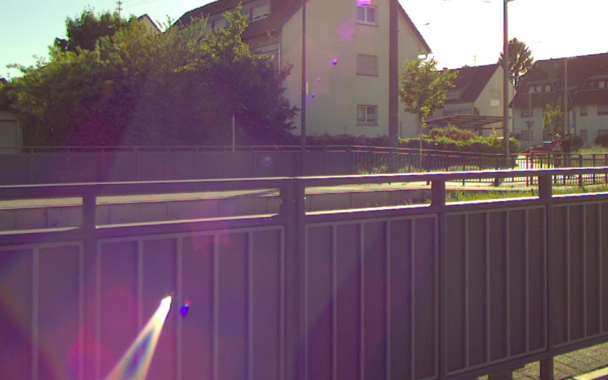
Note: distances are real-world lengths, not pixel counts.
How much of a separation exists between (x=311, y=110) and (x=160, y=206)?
894 inches

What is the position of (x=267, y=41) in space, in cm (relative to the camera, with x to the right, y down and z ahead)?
(-200, -775, 3296)

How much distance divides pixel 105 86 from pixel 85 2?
22843 millimetres

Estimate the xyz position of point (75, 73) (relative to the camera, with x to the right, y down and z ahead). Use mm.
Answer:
(-8143, -3977, 21507)

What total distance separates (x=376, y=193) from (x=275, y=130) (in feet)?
43.3

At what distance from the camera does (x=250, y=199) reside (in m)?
11.8

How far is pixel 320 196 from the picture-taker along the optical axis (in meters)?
12.7

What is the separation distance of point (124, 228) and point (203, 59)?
12.4 metres

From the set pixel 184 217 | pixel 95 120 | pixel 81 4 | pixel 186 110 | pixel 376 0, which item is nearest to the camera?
pixel 184 217

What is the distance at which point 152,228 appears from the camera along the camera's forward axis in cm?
874

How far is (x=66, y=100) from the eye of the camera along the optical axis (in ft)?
72.2

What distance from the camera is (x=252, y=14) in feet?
114

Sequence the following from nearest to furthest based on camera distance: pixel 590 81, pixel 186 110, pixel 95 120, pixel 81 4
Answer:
pixel 95 120 → pixel 186 110 → pixel 81 4 → pixel 590 81

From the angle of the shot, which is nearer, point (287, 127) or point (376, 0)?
point (287, 127)

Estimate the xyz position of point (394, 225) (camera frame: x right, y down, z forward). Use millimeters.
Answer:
(1308, 478, 9113)

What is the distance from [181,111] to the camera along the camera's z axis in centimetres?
2431

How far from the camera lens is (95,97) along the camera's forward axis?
2191 cm

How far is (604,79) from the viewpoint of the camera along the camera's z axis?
72.2 m

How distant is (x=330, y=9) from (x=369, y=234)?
87.5ft

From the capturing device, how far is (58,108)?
886 inches

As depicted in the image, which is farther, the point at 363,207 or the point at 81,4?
the point at 81,4

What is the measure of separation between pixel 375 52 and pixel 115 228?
94.3 feet

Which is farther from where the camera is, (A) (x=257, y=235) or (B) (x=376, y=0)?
(B) (x=376, y=0)
